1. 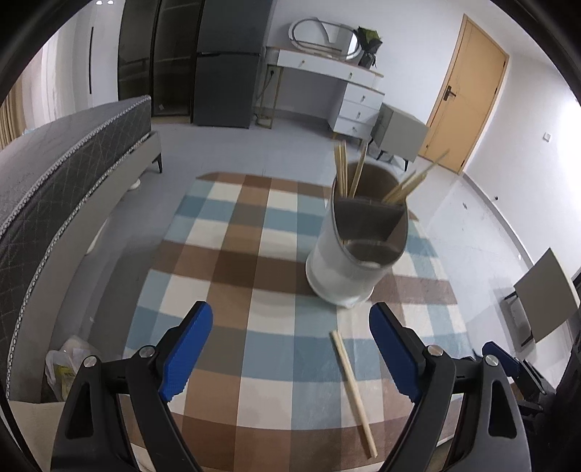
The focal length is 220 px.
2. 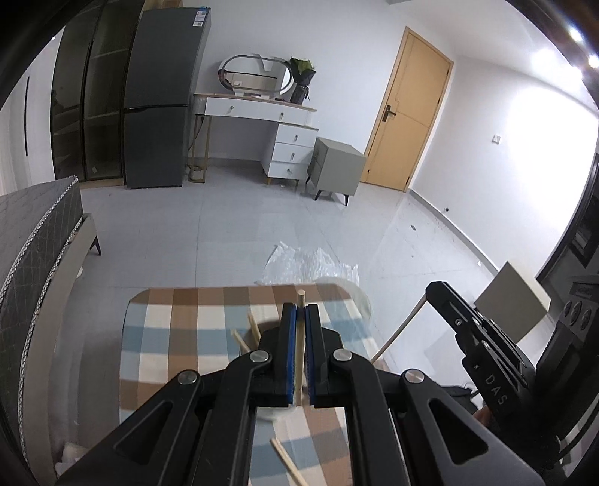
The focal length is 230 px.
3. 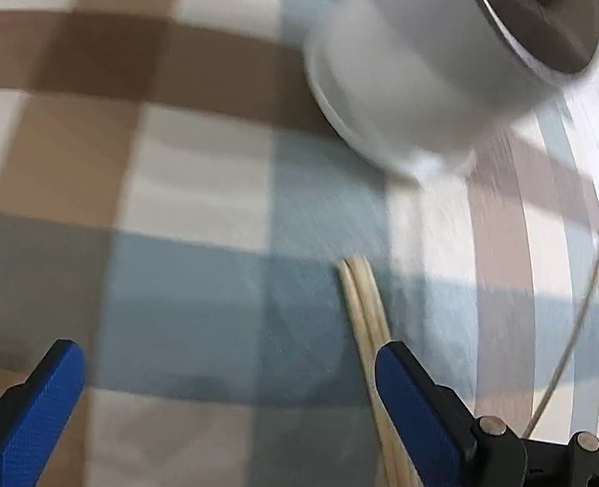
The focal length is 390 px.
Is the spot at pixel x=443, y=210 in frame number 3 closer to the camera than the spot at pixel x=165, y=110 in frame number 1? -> yes
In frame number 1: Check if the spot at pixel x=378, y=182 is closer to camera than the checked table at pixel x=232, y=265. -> yes
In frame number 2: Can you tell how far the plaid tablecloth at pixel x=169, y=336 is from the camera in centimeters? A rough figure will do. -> 41 centimetres
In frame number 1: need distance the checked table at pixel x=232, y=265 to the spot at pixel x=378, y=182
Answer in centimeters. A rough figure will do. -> 25 centimetres
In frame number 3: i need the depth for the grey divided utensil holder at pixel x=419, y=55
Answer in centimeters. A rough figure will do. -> 13 centimetres
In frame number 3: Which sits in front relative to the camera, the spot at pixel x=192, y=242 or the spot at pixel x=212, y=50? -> the spot at pixel x=192, y=242
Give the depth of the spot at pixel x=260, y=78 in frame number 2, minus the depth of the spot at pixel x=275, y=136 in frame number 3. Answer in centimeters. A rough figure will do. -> 138 centimetres
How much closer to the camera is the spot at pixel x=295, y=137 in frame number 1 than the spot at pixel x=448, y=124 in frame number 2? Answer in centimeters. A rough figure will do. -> 52 centimetres
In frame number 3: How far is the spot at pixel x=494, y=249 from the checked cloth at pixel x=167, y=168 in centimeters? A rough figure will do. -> 19 centimetres
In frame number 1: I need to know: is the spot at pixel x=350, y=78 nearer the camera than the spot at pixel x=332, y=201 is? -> no
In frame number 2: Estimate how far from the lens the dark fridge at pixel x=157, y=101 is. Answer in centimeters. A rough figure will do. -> 107 centimetres
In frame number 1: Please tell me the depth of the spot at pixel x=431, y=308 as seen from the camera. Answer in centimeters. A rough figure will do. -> 35 centimetres
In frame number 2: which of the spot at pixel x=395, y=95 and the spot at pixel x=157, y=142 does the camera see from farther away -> the spot at pixel x=395, y=95
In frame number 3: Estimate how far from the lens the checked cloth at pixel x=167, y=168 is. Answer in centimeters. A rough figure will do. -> 16 centimetres
